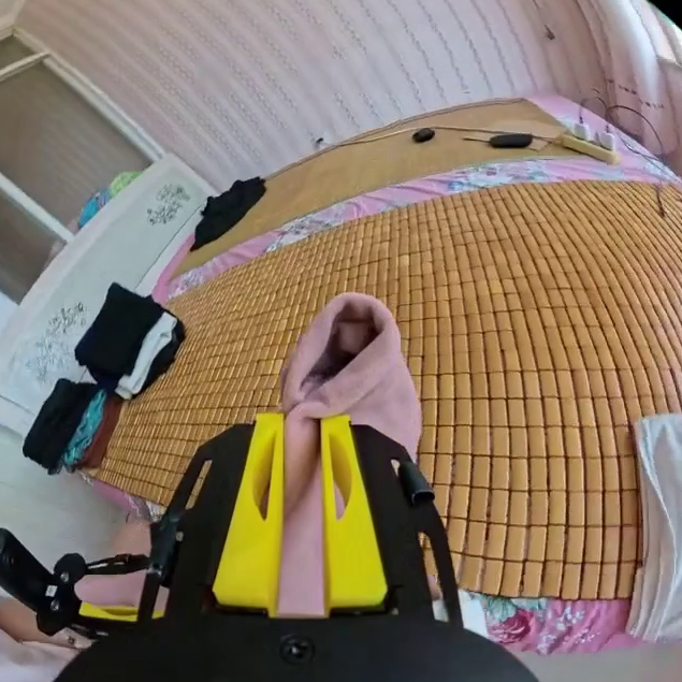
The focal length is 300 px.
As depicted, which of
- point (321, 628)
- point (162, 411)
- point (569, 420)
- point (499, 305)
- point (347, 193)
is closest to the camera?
point (321, 628)

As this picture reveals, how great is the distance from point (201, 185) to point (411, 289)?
204.6 centimetres

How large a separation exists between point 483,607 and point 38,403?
1.705 meters

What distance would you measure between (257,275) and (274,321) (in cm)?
30.8

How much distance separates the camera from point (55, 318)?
1062 millimetres

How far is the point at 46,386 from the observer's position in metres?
0.962

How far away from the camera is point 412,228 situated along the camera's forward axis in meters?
0.787

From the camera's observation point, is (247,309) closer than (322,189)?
Yes

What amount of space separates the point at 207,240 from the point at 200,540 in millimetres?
1814

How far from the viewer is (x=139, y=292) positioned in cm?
146.6

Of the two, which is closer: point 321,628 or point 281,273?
point 321,628

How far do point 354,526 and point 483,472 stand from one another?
371 millimetres

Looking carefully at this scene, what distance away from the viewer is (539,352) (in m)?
0.430

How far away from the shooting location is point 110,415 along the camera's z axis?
843mm

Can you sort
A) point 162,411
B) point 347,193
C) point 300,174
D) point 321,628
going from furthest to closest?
point 300,174 > point 347,193 > point 162,411 > point 321,628

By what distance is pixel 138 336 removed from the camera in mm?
848

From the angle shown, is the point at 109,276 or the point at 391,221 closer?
the point at 391,221

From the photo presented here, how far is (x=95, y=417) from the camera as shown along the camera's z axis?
786 mm

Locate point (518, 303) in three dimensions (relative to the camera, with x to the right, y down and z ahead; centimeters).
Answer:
(32.0, -8.1, 50.8)

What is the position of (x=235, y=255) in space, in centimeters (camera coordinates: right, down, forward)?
(-44.1, -38.7, 125.3)

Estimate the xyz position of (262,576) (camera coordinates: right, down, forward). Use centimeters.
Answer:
(-1.6, 5.0, 5.0)

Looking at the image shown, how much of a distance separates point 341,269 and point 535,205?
0.534 metres

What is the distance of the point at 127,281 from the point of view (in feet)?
4.669
